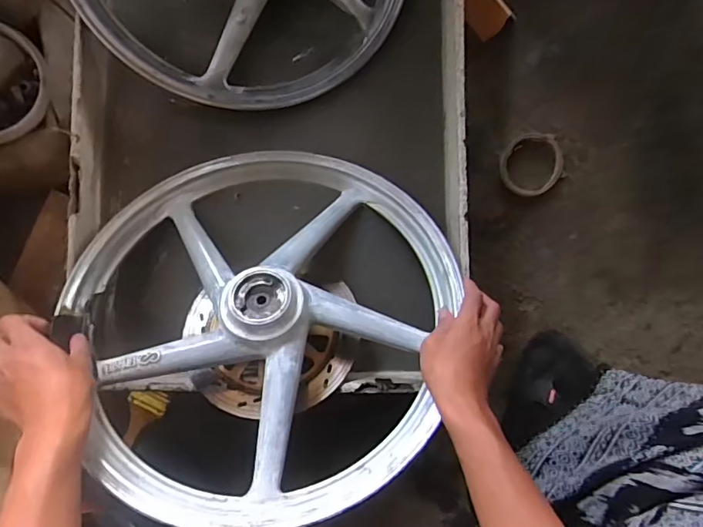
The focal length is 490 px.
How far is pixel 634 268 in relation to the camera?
25.70 inches

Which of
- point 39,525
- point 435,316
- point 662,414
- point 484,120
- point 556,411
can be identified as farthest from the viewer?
point 484,120

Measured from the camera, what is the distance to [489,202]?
0.662 metres

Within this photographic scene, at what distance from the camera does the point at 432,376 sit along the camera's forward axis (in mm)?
465

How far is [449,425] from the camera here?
0.436 metres

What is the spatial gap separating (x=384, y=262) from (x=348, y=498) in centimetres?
28.3

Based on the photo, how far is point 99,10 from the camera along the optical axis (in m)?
0.592

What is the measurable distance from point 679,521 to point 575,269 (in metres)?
0.384

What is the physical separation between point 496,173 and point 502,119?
8.1 cm

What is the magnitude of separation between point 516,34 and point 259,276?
19.83 inches

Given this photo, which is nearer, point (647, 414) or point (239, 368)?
point (647, 414)

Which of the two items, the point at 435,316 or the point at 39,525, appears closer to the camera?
the point at 39,525

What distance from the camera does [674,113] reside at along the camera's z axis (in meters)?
0.706

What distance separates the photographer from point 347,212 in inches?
24.14

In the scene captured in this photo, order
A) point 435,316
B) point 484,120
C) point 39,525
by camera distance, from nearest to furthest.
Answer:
point 39,525, point 435,316, point 484,120

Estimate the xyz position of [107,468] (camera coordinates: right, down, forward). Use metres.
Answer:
(-0.227, 0.191, 0.454)

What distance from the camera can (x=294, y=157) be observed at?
640 millimetres

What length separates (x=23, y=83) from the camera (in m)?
0.612

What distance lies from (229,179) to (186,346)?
227 mm

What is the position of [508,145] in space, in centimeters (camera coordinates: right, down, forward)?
(21.7, -16.3, 67.3)

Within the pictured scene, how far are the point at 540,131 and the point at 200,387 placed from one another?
0.555 metres

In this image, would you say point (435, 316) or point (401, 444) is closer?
point (401, 444)

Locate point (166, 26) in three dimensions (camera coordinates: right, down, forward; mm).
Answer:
(-277, -355, 730)
